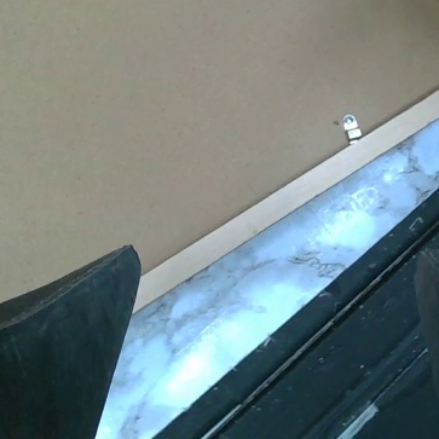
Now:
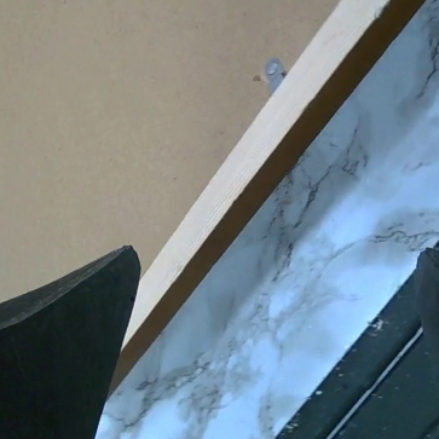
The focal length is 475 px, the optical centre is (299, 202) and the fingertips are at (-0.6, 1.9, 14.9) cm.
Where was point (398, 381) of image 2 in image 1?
[279, 394]
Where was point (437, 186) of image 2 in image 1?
[351, 229]
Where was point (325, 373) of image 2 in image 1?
[211, 383]
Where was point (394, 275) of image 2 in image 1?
[301, 295]
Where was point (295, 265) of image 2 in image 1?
[214, 269]
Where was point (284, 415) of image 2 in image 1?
[154, 428]
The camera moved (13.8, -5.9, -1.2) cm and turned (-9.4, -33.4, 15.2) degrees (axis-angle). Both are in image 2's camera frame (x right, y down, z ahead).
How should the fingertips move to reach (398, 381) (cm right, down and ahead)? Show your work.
Same point in image 1: (279, 394)
Lens distortion: small
With the camera's turn undone = (279, 394) rotated by (9.4, 33.4, -15.2) degrees = (626, 292)
Parallax in x = 626 - 398 = 228 px
Pixels from centre = 626 - 299 = 327 px
Depth = (focal length · move right - pixels from centre · move ahead) / parallax = (475 · 13.8 - 327 · (-1.2)) / 228 = (6555 - (-392.4)) / 228 = 6947.4 / 228 = 30.5 cm
Right of the camera = (x - centre x) · depth / focal length = (398 - 299) · 30.5 / 475 = 6.4 cm
Down from the camera = (y - centre y) · depth / focal length = (381 - 202) · 30.5 / 475 = 11.5 cm
Offset = (right, down, depth) - fingertips = (6.4, 11.5, 30.5) - (-0.6, 1.9, 14.9) = (7.0, 9.6, 15.6) cm
Is that point where the fingertips would close? no
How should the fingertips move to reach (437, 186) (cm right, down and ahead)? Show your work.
Same point in image 1: (351, 229)
Lens distortion: small
With the camera's turn undone = (351, 229) rotated by (9.4, 33.4, -15.2) degrees = (686, 81)
Parallax in x = 686 - 437 = 249 px
Pixels from centre = 686 - 299 = 387 px
Depth = (focal length · move right - pixels from centre · move ahead) / parallax = (475 · 13.8 - 387 · (-1.2)) / 249 = (6555 - (-464.4)) / 249 = 7019.4 / 249 = 28.2 cm
Right of the camera = (x - centre x) · depth / focal length = (437 - 299) · 28.2 / 475 = 8.2 cm
Down from the camera = (y - centre y) · depth / focal length = (186 - 202) · 28.2 / 475 = -0.9 cm
Offset = (right, down, depth) - fingertips = (8.2, -0.9, 28.2) - (-0.6, 1.9, 14.9) = (8.8, -2.8, 13.3) cm
Is that point where the fingertips would close? no
